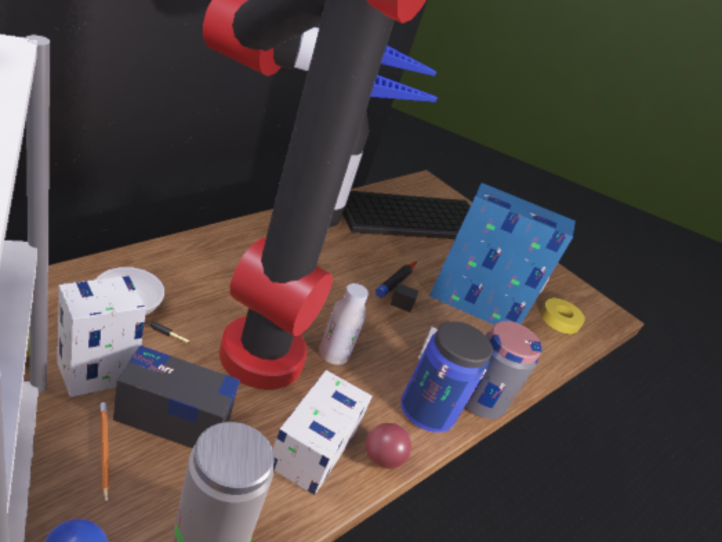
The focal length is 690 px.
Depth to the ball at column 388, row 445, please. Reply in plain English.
I'd estimate 831 millimetres.

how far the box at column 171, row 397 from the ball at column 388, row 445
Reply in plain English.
I get 267 millimetres.

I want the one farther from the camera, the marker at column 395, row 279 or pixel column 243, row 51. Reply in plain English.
The marker at column 395, row 279 is further away.

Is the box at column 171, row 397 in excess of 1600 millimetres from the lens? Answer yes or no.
no

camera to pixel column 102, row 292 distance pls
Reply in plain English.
774 millimetres, roughly.

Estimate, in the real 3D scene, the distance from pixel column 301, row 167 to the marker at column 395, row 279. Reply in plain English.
Roughly 461 millimetres.

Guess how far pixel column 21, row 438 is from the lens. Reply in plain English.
That's 726 millimetres.

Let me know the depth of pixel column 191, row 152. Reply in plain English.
Looks like 1260 millimetres.

